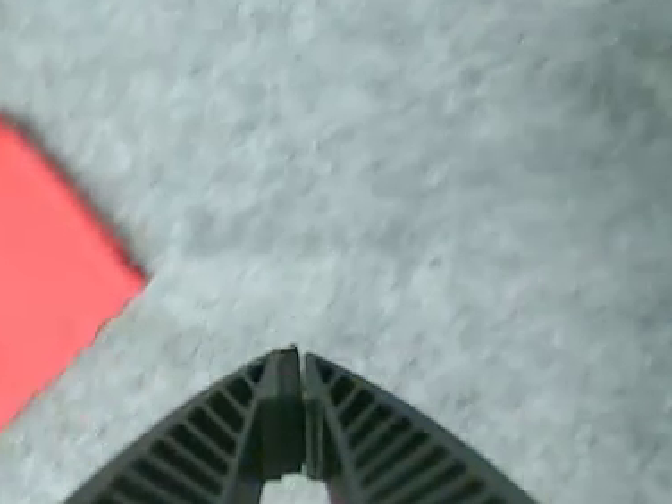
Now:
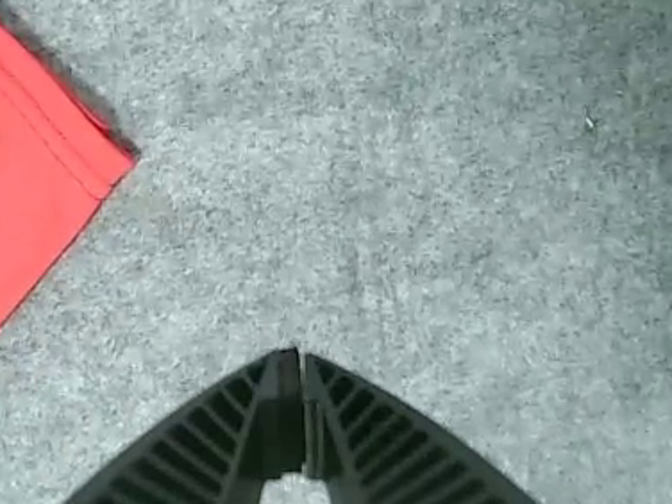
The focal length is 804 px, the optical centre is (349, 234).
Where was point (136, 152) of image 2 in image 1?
[147, 276]
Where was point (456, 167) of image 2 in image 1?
[448, 316]
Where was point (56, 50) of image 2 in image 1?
[79, 175]
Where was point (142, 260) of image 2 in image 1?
[143, 377]
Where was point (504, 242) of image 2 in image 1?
[489, 391]
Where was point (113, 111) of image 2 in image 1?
[128, 237]
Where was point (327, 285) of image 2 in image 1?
hidden
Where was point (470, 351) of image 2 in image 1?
hidden
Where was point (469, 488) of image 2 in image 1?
on the gripper
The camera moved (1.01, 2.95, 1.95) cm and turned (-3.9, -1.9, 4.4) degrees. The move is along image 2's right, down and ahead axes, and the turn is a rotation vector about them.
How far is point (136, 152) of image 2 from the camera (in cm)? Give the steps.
Same point in image 1: (147, 276)
Lens distortion: small
With the camera's turn undone = (147, 276) rotated by (3.9, 1.9, -4.4) degrees = (177, 235)
Parallax in y = 235 - 152 = 83 px
Pixels from centre = 235 - 234 = 1 px
Depth = (focal length * move down - pixels from centre * move ahead) / parallax = (804 * 2.95 - 1 * 1.95) / 83 = (2371.8 - 1.95) / 83 = 2369.85 / 83 = 28.6 cm
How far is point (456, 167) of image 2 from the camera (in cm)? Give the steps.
Same point in image 1: (448, 316)
Lens distortion: small
With the camera's turn undone = (448, 316) rotated by (3.9, 1.9, -4.4) degrees = (479, 252)
Parallax in y = 252 - 167 = 85 px
Pixels from centre = 252 - 234 = 18 px
Depth = (focal length * move down - pixels from centre * move ahead) / parallax = (804 * 2.95 - 18 * 1.95) / 85 = (2371.8 - 35.1) / 85 = 2336.7 / 85 = 27.5 cm
